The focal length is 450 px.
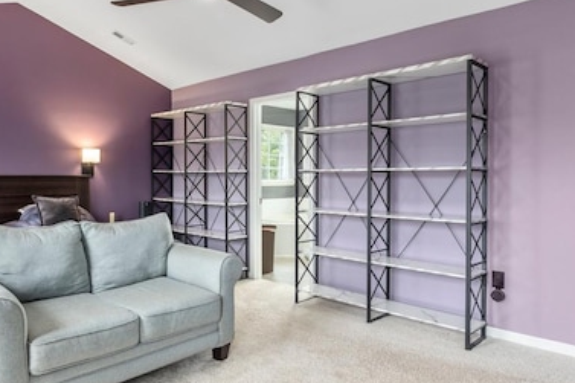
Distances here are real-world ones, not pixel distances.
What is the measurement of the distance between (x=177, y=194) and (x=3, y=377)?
4495mm

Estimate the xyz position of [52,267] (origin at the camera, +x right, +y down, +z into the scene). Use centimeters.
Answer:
(-148, 48, 264)

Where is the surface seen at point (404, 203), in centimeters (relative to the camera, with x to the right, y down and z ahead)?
(103, 10, 426)

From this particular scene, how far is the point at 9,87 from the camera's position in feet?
15.4

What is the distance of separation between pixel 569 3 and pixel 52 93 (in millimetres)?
5065

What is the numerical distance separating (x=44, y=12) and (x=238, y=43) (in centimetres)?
235

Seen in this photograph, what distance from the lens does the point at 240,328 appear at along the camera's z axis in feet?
12.1

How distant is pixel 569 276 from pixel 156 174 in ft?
15.8

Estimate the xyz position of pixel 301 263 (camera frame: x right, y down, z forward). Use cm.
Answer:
(13, 87, 556)

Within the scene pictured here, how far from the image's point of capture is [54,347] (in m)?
2.07

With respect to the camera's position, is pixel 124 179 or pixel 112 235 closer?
pixel 112 235

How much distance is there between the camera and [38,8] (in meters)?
4.80

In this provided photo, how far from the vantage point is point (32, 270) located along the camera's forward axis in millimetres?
2561

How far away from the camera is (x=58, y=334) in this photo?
2105 millimetres

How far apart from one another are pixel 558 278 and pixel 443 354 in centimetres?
100

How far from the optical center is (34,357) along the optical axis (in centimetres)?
201

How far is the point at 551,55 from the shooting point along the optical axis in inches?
137

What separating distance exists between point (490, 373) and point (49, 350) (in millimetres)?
2672

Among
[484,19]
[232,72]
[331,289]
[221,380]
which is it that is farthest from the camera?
[232,72]

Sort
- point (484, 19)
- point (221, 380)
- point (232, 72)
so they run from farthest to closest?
point (232, 72)
point (484, 19)
point (221, 380)

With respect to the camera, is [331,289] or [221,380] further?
[331,289]

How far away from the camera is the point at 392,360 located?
127 inches

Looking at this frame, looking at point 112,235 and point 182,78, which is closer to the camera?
point 112,235
